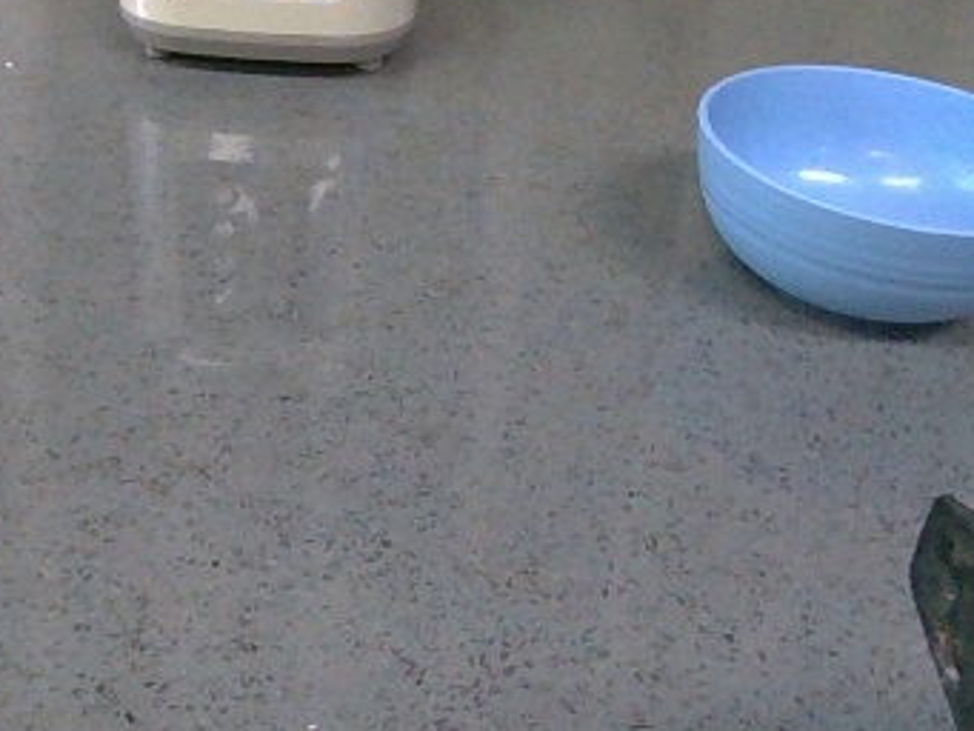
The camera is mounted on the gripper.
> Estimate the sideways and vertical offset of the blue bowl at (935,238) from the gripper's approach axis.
right by 7.2 in; down by 3.6 in
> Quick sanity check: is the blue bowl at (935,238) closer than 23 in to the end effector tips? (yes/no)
yes
